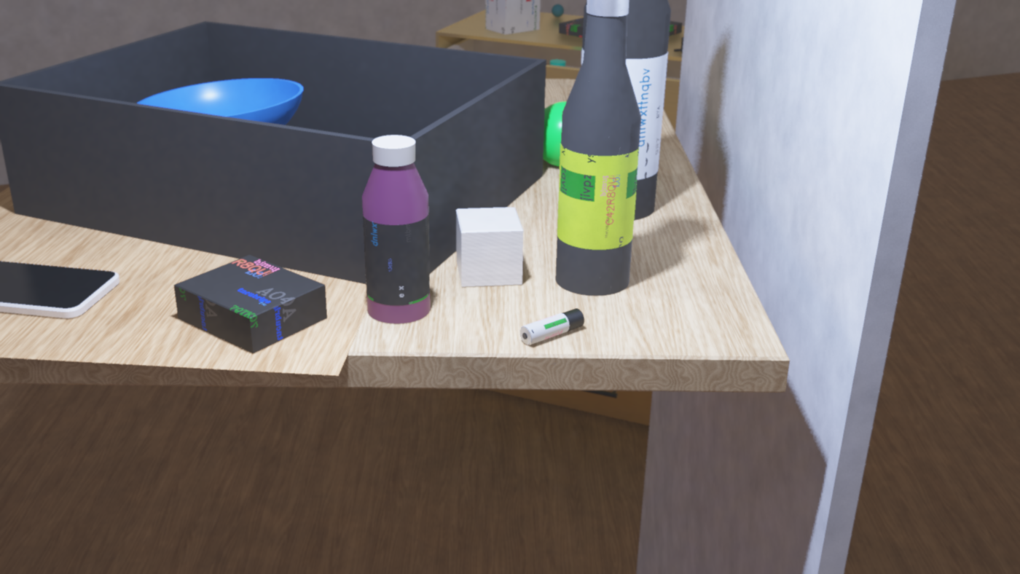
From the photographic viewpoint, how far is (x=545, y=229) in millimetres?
952

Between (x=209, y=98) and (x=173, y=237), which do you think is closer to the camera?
(x=173, y=237)

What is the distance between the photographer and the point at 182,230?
892mm

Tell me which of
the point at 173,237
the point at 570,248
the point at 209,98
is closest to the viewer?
the point at 570,248

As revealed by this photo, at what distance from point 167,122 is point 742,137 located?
565 mm

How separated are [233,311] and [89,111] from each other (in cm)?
27.0

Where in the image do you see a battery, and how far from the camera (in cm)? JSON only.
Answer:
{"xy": [551, 326], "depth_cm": 75.8}

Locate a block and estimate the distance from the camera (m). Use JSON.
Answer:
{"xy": [489, 247], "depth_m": 0.827}

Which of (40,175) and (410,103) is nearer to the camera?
(40,175)

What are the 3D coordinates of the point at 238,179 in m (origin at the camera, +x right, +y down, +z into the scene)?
(-0.218, -0.086, 0.848)

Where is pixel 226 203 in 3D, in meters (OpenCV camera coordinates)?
(-0.231, -0.068, 0.862)

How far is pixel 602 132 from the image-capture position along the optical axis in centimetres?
77.3

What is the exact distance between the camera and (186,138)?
2.794 ft

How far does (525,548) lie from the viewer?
1.954 metres

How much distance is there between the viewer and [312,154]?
81.1cm

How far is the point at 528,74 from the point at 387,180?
297 mm

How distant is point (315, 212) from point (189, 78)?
404 mm

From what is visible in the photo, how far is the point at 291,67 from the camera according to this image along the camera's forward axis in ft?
3.725

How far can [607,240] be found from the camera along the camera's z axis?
0.811 meters
